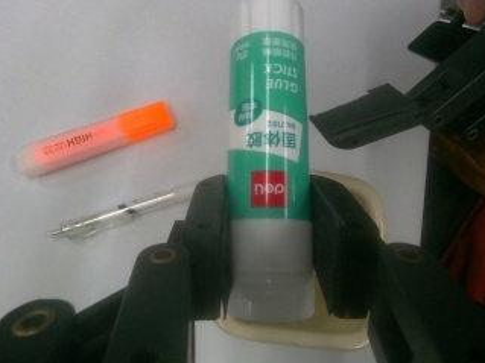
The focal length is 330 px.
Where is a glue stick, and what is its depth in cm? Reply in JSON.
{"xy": [272, 292], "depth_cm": 7.8}
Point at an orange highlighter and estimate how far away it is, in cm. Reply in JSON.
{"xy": [88, 140], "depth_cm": 25.2}
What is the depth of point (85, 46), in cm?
29.0
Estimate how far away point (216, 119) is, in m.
0.285
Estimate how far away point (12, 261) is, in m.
0.236
